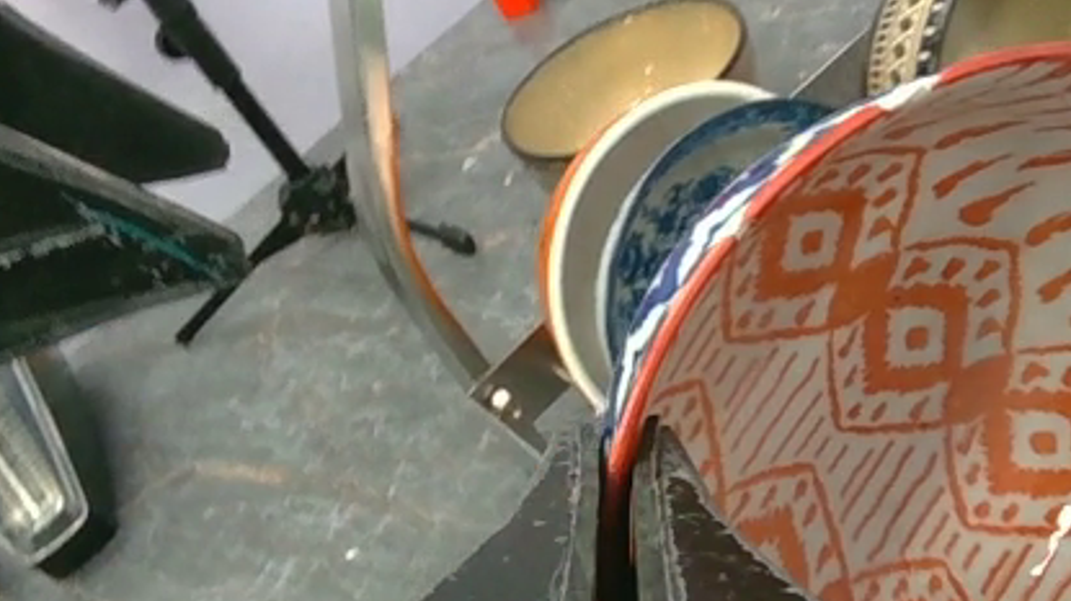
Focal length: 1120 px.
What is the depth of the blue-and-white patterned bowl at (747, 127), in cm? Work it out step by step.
True span ≈ 7.5 cm
Edge pixels: (604, 297), (777, 99)
Apparent span = √((777 − 604)² + (297 − 99)²) = 263 px
Depth = focal length × true span / apparent span = 1120 × 7.5 / 263 = 31.9 cm
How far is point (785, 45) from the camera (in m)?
0.627
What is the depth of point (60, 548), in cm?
53.9
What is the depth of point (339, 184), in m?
0.665
